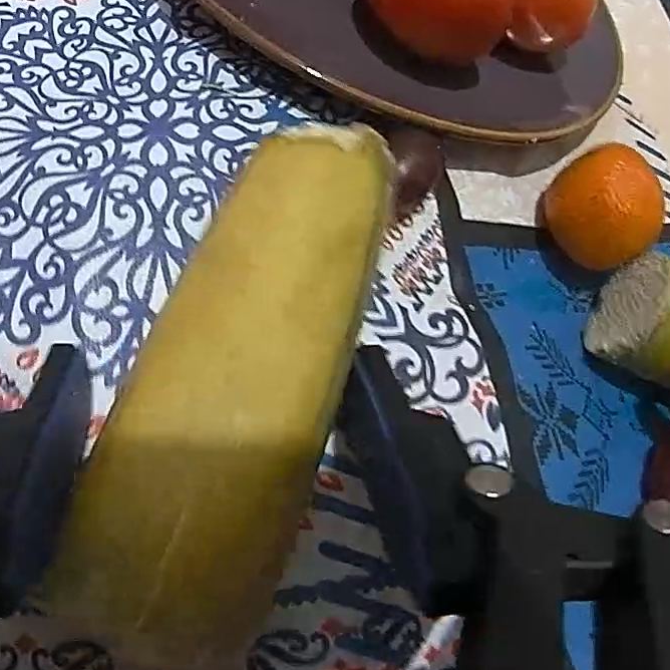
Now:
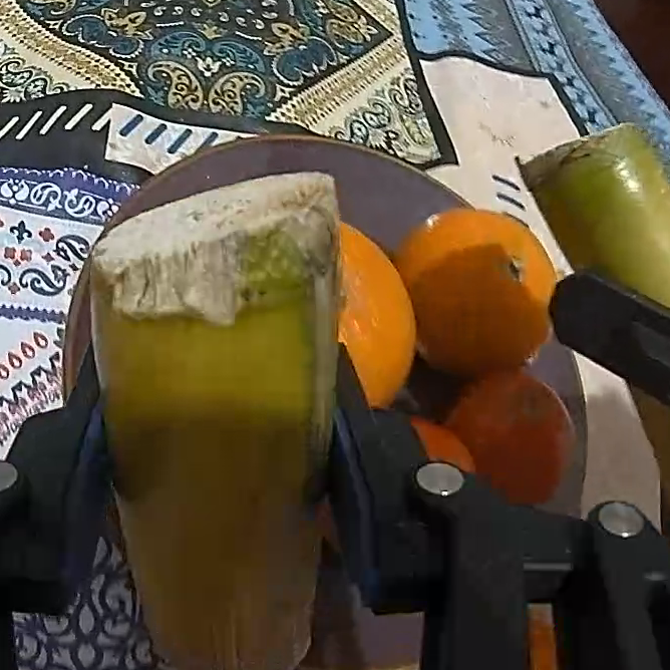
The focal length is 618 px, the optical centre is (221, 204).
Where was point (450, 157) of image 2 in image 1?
out of view
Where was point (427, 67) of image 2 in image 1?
out of view
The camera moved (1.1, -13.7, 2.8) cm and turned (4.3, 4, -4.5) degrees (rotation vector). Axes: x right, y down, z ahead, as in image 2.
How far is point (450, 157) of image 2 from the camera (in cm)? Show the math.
In image 1: out of view, so can't triangulate
Depth ≈ 27.1 cm
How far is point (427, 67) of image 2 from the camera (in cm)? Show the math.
In image 1: out of view, so can't triangulate
Depth ≈ 31.4 cm
